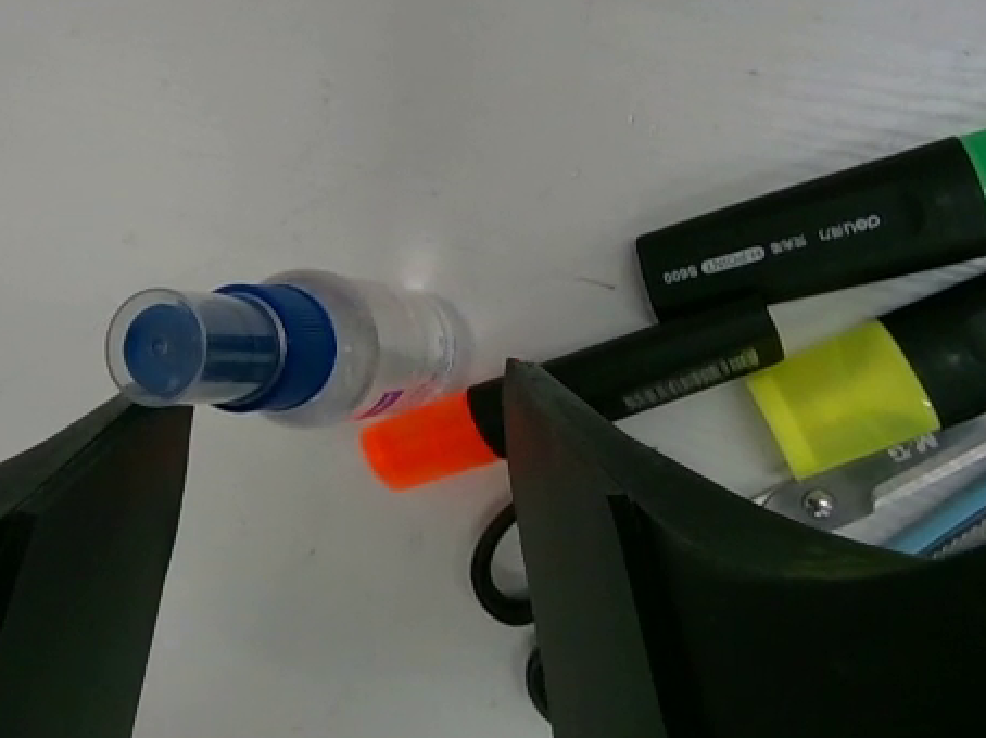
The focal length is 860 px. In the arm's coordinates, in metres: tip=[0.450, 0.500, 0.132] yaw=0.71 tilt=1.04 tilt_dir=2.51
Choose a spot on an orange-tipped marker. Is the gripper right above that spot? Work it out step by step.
Orange-tipped marker: pixel (426, 446)
Spot straight below the gripper: (345, 384)
Gap right in the image ≈ -0.012 m, after correcting for the viewing angle (in raw pixels, the point is right of the landing spot)
Gap up in the image ≈ -0.016 m
Image right, in the arm's axes = (cos(yaw), sin(yaw)) = (cos(0.71), sin(0.71)) = (0.758, 0.652)
Image up, in the arm's axes = (-sin(yaw), cos(yaw)) = (-0.652, 0.758)
Move = gap right × image right + gap up × image up = -0.012 × (0.758, 0.652) + (-0.016) × (-0.652, 0.758) = (0.001, -0.020) m
Goal = tip + move = (0.450, 0.500) + (0.001, -0.020) = (0.451, 0.480) m
Length of the move = √(0.001² + (-0.020)²) = 0.02002 m
Lined up (within 0.02 m)? 0.02002 ≥ 0.02, so no
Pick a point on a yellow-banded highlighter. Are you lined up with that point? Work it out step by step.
Yellow-banded highlighter: pixel (850, 376)
Spot straight below the gripper: (345, 384)
Gap right in the image ≈ 0.089 m
Gap up in the image ≈ 0.000 m
Image right, in the arm's axes = (cos(yaw), sin(yaw)) = (cos(0.71), sin(0.71)) = (0.758, 0.652)
Image up, in the arm's axes = (-sin(yaw), cos(yaw)) = (-0.652, 0.758)
Move = gap right × image right + gap up × image up = 0.089 × (0.758, 0.652) + 0.000 × (-0.652, 0.758) = (0.067, 0.058) m
Goal = tip + move = (0.450, 0.500) + (0.067, 0.058) = (0.517, 0.558) m
Length of the move = √(0.067² + 0.058²) = 0.089 m
Lined up (within 0.02 m)? 0.089 ≥ 0.02, so no
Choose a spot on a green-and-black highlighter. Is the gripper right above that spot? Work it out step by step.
Green-and-black highlighter: pixel (861, 228)
Spot straight below the gripper: (345, 384)
Gap right in the image ≈ 0.092 m
Gap up in the image ≈ 0.033 m
Image right, in the arm's axes = (cos(yaw), sin(yaw)) = (cos(0.71), sin(0.71)) = (0.758, 0.652)
Image up, in the arm's axes = (-sin(yaw), cos(yaw)) = (-0.652, 0.758)
Move = gap right × image right + gap up × image up = 0.092 × (0.758, 0.652) + 0.033 × (-0.652, 0.758) = (0.048, 0.085) m
Goal = tip + move = (0.450, 0.500) + (0.048, 0.085) = (0.498, 0.585) m
Length of the move = √(0.048² + 0.085²) = 0.098 m
Lined up (within 0.02 m)? 0.098 ≥ 0.02, so no
